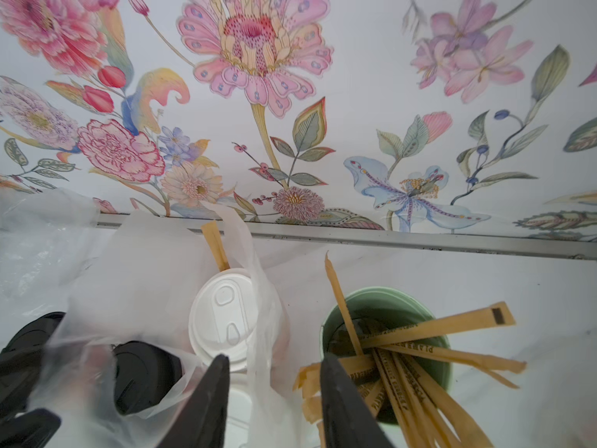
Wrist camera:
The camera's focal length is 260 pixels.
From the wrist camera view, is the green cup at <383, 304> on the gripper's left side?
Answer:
no
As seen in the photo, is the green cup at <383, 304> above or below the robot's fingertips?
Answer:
In the photo, the green cup at <383, 304> is above the robot's fingertips.
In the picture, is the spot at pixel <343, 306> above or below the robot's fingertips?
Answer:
In the picture, the spot at pixel <343, 306> is above the robot's fingertips.
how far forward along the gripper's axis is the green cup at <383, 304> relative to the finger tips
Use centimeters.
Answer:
Still 13.5 cm.
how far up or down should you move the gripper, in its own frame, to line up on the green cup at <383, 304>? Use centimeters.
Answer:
It's 9.4 cm down.
